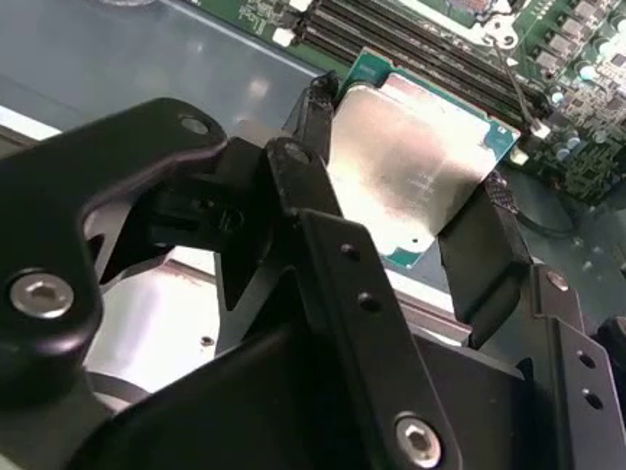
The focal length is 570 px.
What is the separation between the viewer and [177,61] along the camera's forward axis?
256mm

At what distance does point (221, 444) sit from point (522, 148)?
28.9cm

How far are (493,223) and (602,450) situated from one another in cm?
6.9

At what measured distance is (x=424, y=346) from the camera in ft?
0.290

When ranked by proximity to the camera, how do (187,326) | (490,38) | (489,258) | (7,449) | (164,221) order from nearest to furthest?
(7,449) → (164,221) → (489,258) → (490,38) → (187,326)

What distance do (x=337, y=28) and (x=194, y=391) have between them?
0.847ft

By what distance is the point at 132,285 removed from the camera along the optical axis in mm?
430

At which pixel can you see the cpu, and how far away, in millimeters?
[411,155], 142 millimeters

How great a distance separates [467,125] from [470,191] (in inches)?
0.70

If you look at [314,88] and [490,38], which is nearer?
[314,88]

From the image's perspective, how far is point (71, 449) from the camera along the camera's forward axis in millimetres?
63

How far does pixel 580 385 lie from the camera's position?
0.284ft

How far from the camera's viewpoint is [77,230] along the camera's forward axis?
7.5cm

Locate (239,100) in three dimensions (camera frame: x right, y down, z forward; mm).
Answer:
(-33, -60, 255)

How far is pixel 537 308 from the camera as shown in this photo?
10.9 cm

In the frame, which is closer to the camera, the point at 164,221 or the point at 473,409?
the point at 473,409

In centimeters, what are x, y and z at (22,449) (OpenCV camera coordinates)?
(-2.9, 2.1, 6.1)

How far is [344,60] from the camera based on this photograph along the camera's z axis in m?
0.304
